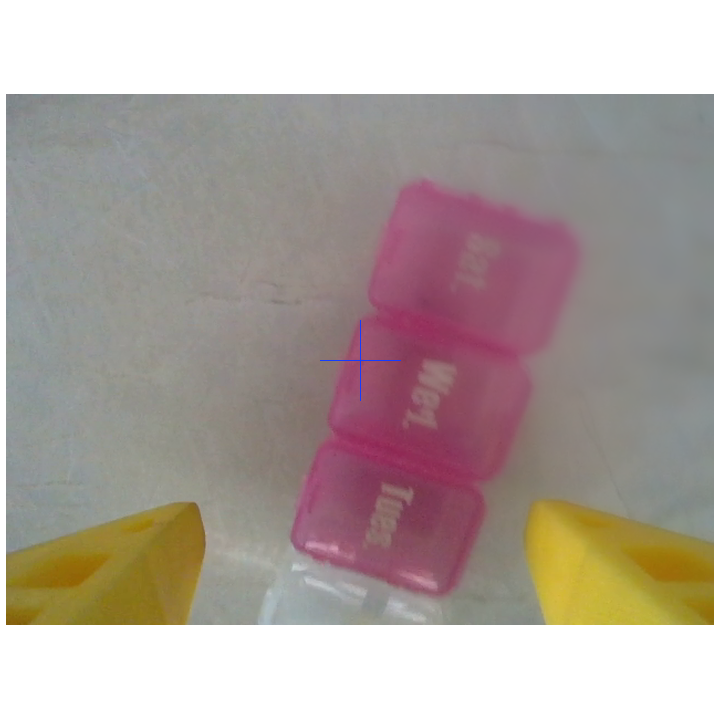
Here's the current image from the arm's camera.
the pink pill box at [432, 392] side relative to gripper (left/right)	right
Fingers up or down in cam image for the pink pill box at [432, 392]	up
